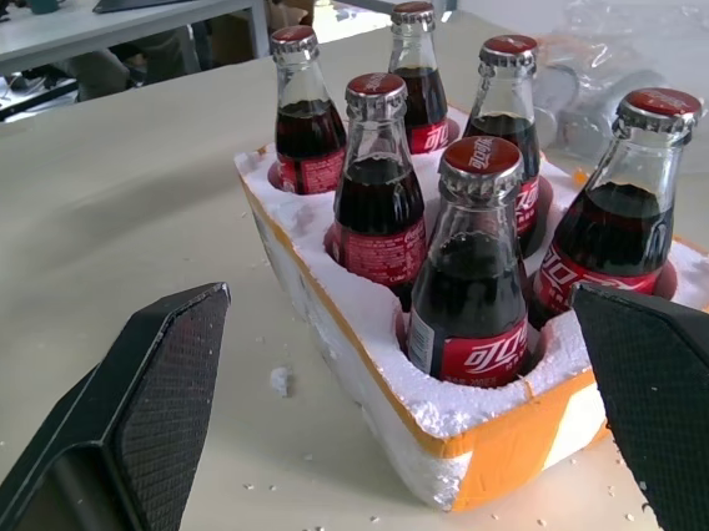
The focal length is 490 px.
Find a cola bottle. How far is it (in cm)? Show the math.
Position in the image: (469, 306)
Opposite edges: (426, 261), (521, 261)
Size in pixels = 521 − 426 = 95 px
Real size ≈ 3.7 cm
Depth = focal length × real size ÷ size in pixels = 490 × 3.7 ÷ 95 = 19.1 cm
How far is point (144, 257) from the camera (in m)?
0.442
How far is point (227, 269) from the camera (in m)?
0.417
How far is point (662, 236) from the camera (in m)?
0.211
